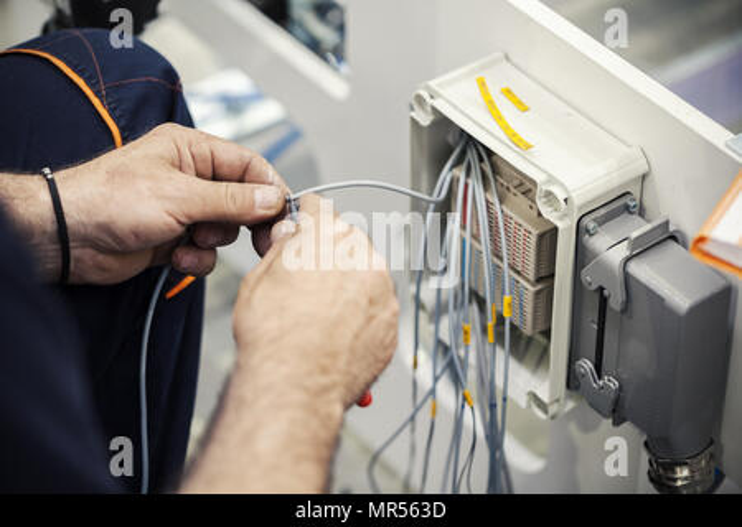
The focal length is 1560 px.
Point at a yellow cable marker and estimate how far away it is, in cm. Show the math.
Position in the image: (500, 116)
Endpoints: (477, 78), (523, 149)
Apparent size = √((523 − 477)² + (149 − 78)²) = 85 px
Real size ≈ 5.3 cm
Distance = focal length × real size ÷ apparent size = 1560 × 5.3 ÷ 85 = 97.3 cm
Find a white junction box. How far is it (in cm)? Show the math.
Position in the image: (546, 165)
Endpoints: (493, 56), (563, 409)
Apparent size = √((563 − 493)² + (409 − 56)²) = 360 px
Real size ≈ 23.0 cm
Distance = focal length × real size ÷ apparent size = 1560 × 23.0 ÷ 360 = 99.7 cm
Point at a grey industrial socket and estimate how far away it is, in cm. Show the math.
Position in the image: (652, 340)
Endpoints: (612, 201), (691, 491)
Apparent size = √((691 − 612)² + (491 − 201)²) = 301 px
Real size ≈ 18.8 cm
Distance = focal length × real size ÷ apparent size = 1560 × 18.8 ÷ 301 = 97.4 cm
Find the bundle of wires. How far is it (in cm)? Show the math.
Position in the image: (462, 330)
Endpoints: (452, 491), (472, 142)
Apparent size = √((472 − 452)² + (491 − 142)²) = 350 px
Real size ≈ 24.2 cm
Distance = focal length × real size ÷ apparent size = 1560 × 24.2 ÷ 350 = 107.9 cm
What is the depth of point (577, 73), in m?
0.996
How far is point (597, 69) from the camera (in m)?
0.978
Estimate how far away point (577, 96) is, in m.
1.006
